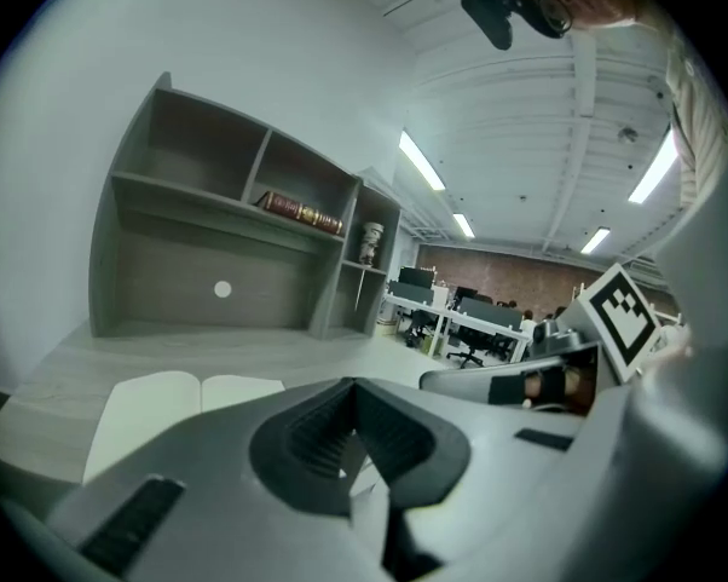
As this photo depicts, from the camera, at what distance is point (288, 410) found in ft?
0.211

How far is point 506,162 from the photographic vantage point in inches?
86.28

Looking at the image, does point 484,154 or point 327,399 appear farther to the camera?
point 484,154

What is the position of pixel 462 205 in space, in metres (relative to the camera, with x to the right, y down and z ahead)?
(2.315, -2.003, 3.778)

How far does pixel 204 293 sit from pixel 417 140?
335.8cm

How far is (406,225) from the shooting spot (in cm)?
463.4

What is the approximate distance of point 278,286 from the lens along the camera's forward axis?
881 millimetres

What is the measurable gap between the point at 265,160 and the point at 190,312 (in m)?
0.772

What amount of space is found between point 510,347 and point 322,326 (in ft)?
13.133

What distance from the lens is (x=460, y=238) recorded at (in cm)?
511.2

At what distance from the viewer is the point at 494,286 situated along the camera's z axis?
4.710 meters

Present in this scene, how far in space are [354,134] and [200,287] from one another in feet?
4.452

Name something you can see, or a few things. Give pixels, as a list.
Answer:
- notebook (165, 407)

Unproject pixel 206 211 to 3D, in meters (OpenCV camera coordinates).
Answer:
(-0.638, -0.327, 0.562)

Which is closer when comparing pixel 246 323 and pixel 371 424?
pixel 371 424

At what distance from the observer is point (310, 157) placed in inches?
31.57

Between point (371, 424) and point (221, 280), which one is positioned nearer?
point (371, 424)

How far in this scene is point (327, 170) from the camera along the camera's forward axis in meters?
0.899
